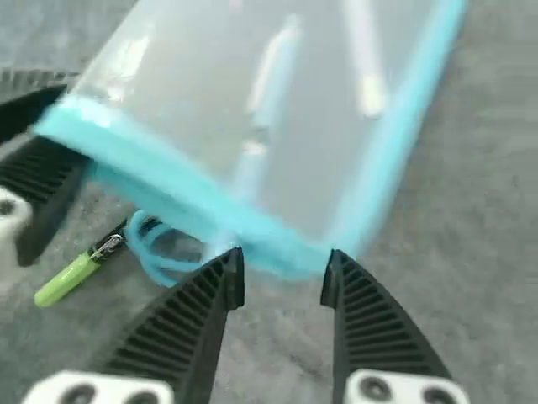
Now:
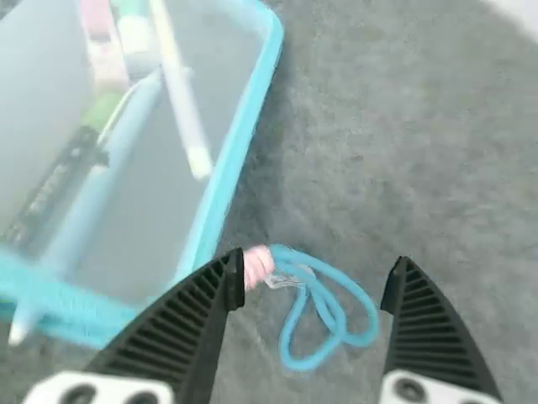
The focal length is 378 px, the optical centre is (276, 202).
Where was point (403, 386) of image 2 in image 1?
on the gripper
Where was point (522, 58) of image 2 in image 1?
out of view
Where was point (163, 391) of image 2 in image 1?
on the gripper
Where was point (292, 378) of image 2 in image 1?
hidden
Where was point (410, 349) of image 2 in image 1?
on the gripper
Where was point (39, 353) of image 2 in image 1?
hidden
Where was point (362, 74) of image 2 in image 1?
out of view
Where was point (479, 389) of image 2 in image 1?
on the gripper
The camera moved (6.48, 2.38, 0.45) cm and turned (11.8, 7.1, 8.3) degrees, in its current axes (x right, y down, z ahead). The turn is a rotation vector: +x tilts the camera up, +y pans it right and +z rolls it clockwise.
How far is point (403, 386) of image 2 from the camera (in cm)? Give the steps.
Match in image 1: it moves with the camera, so can't triangulate
Depth ≈ 7.5 cm
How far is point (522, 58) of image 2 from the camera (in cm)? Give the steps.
Match in image 1: out of view, so can't triangulate
Depth ≈ 29.3 cm
